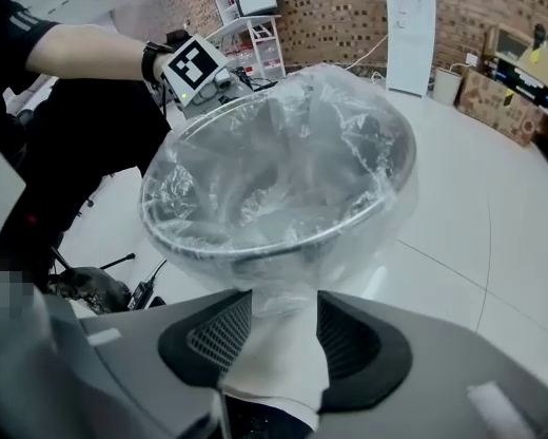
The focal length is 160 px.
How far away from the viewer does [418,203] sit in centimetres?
33.6

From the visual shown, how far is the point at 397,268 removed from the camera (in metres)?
0.279

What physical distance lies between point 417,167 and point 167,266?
0.878m

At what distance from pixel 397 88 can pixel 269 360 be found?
1.576m

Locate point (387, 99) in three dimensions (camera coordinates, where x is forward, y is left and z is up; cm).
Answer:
(70.2, -69.7, 74.6)

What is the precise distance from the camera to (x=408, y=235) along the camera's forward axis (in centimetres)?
30.5

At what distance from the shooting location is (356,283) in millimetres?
294

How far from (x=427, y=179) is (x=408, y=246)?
0.258 metres

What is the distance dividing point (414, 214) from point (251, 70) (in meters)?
2.048

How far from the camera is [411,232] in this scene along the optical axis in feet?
1.004

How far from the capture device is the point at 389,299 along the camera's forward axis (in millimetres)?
256

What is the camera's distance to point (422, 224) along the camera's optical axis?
307 mm

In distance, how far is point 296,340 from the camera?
26.9 centimetres

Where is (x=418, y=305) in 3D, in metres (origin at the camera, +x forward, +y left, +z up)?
(0.226, -0.287, -0.177)

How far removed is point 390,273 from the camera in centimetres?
28.0

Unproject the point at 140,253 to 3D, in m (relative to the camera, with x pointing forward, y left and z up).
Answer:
(0.509, 0.509, -0.133)

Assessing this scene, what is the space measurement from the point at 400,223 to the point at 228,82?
0.462 meters

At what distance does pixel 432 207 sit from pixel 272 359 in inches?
21.14
